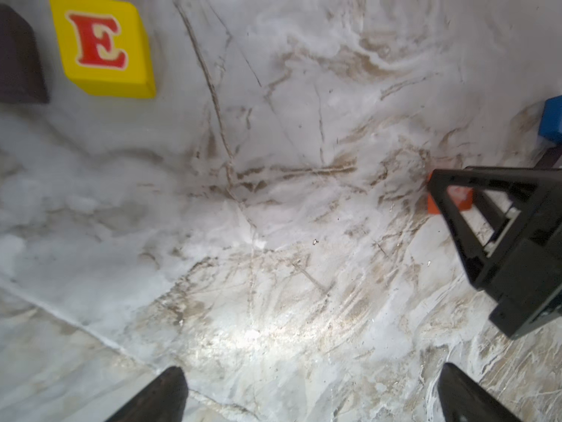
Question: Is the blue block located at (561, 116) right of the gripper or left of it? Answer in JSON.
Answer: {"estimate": "right"}

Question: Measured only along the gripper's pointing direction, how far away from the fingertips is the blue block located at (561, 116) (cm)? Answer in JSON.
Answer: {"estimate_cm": 17.4}

